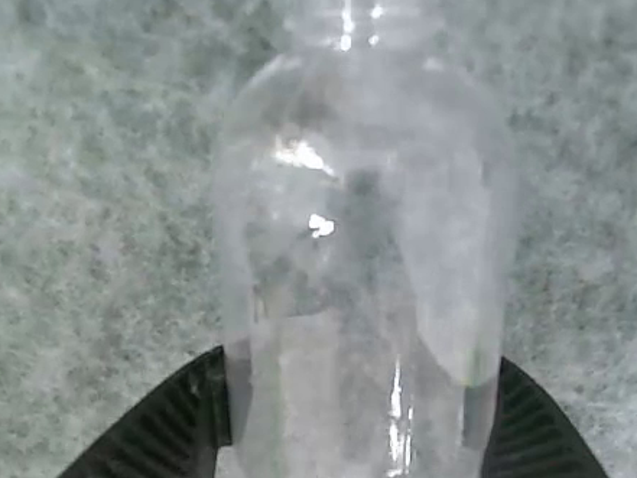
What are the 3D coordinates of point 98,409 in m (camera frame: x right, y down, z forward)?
(-0.045, 0.035, 0.133)

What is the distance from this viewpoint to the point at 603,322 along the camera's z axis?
12.6 centimetres

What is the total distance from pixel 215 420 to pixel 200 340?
0.020 meters

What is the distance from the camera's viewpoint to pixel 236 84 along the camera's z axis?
107mm

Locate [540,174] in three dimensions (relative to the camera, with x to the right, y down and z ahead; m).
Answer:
(0.039, -0.011, 0.114)

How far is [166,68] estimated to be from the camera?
0.108 m

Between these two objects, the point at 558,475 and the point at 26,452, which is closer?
the point at 558,475

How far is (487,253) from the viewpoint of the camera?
0.374 feet

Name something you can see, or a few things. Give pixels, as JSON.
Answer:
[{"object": "clear bottle", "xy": [360, 247]}]

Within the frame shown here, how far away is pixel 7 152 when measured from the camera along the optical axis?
0.370 ft

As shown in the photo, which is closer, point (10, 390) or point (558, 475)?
point (558, 475)

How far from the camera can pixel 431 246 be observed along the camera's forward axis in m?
0.112

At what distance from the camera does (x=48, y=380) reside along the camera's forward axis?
130 millimetres

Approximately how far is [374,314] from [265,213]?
0.027 m

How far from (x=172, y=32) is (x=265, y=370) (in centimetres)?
6.0

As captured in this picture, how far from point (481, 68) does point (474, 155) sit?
0.014 metres

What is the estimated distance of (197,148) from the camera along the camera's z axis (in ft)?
0.368
